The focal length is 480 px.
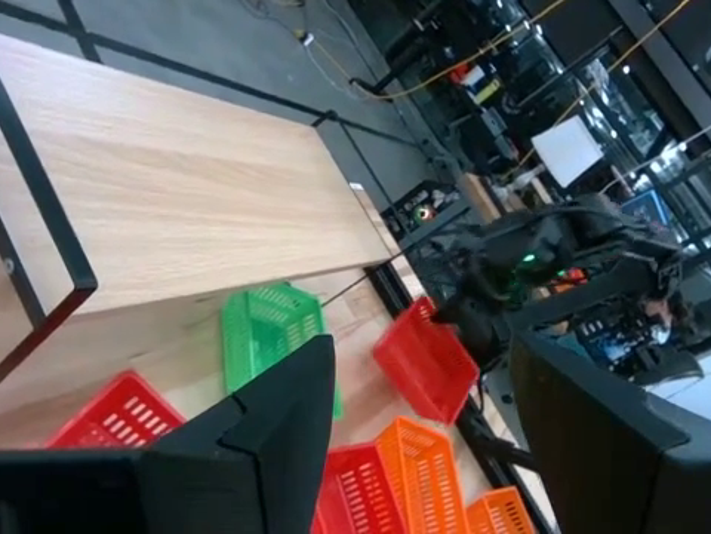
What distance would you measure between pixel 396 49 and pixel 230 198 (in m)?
4.595

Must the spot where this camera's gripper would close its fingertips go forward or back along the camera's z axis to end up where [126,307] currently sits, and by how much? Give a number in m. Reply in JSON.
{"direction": "forward", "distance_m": 0.163}

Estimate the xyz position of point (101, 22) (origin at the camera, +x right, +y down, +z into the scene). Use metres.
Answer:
(-1.100, -1.059, 2.129)

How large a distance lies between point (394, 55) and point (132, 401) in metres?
4.696

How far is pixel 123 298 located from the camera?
0.887 ft

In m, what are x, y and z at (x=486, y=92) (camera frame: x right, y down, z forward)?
(1.164, -1.539, 4.197)

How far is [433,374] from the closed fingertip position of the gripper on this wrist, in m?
0.659

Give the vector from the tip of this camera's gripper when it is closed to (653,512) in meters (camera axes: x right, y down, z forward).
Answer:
(0.021, 0.010, -0.053)

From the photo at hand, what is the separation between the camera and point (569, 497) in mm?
77

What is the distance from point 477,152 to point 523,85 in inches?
27.24

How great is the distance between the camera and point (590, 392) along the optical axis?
0.234 feet

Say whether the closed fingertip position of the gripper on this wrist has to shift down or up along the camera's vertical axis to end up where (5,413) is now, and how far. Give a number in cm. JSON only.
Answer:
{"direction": "down", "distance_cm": 7.8}

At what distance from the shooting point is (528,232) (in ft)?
1.804

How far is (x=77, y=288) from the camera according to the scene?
0.222 m

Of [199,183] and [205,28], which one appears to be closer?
[199,183]

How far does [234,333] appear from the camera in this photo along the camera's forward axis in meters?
0.490

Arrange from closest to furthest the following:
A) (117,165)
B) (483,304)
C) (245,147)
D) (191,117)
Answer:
(117,165) → (191,117) → (245,147) → (483,304)

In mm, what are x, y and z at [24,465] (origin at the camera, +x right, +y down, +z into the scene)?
(-24, 15, 36)

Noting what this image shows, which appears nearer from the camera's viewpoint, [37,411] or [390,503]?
[37,411]

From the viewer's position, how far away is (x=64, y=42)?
6.488 feet

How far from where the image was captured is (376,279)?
32.86 inches

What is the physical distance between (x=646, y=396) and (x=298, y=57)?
4070 mm

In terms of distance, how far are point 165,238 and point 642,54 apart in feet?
16.106

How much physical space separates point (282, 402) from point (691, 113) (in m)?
4.972

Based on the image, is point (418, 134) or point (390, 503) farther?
point (418, 134)

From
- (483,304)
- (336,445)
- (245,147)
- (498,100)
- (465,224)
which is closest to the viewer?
(245,147)

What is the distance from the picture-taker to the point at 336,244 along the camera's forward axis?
19.47 inches
